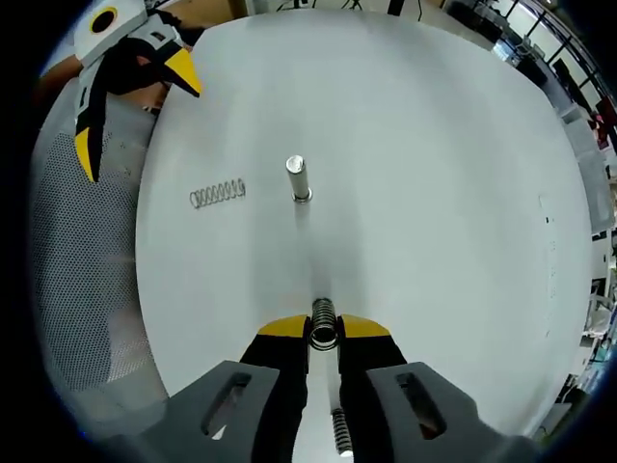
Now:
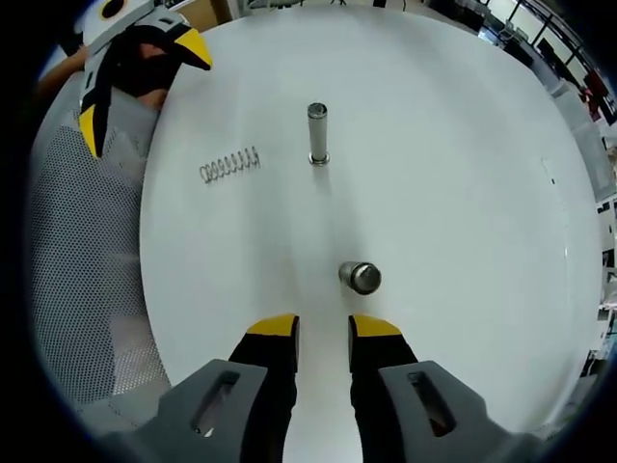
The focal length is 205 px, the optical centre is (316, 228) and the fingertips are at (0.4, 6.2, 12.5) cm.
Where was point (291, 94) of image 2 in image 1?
[289, 116]
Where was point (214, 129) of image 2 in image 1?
[208, 151]
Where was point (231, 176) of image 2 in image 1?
[219, 204]
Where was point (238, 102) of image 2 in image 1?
[231, 123]
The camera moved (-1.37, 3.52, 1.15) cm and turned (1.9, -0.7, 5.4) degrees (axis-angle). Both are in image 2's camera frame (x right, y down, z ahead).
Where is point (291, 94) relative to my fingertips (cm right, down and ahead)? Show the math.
In image 1: (289, 116)
Lens distortion: too large to triangulate
Estimated depth ≈ 17.4 cm
Right of the camera ≈ -2.5 cm
Down from the camera ≈ -13.6 cm
Offset = (right, down, depth) - fingertips = (-2.5, -13.6, 17.4) - (0.4, 6.2, 12.5) = (-2.9, -19.8, 4.9) cm
Between the fingers? no
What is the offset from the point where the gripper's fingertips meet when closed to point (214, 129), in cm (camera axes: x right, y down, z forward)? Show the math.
In image 1: (208, 151)
Lens distortion: too large to triangulate
Estimated depth ≈ 16.9 cm
Right of the camera ≈ -10.2 cm
Down from the camera ≈ -9.9 cm
Offset = (right, down, depth) - fingertips = (-10.2, -9.9, 16.9) - (0.4, 6.2, 12.5) = (-10.6, -16.1, 4.4) cm
Between the fingers? no
